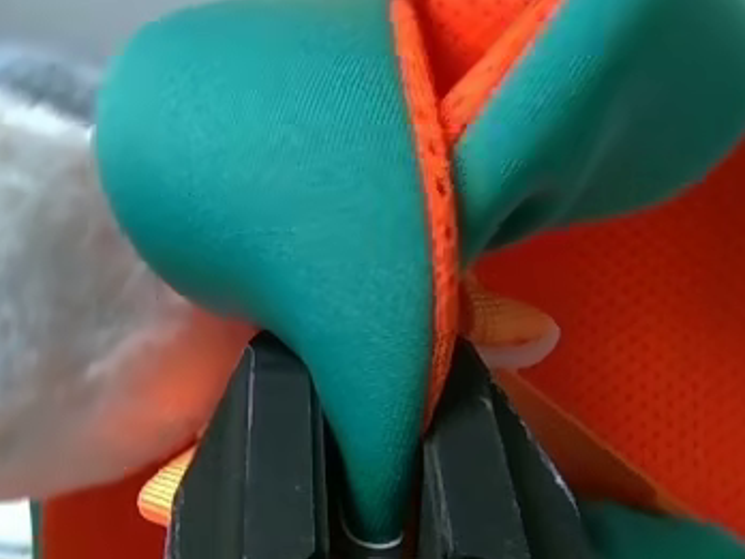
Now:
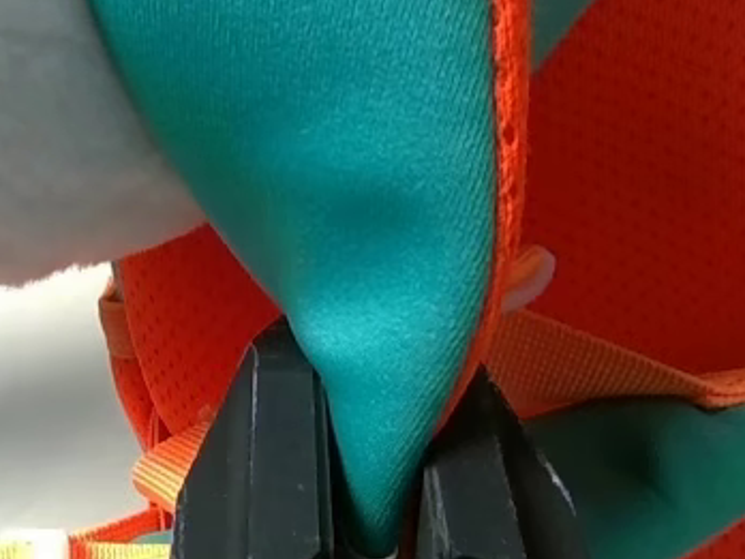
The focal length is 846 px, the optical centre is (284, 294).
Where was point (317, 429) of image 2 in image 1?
on the gripper
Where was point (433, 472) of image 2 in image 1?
on the gripper
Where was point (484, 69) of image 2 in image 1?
moved
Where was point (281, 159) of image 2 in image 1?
moved
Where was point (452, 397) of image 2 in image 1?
on the gripper
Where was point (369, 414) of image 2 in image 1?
moved
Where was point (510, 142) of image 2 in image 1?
moved
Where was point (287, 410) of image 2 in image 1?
on the gripper
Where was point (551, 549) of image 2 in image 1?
on the gripper
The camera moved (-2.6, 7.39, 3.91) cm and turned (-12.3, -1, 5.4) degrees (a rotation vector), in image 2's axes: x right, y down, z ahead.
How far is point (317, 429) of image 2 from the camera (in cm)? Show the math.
In image 1: it moves with the camera, so can't triangulate
Estimated depth ≈ 9.4 cm
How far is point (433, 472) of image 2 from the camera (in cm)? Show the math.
In image 1: it moves with the camera, so can't triangulate
Estimated depth ≈ 8.9 cm
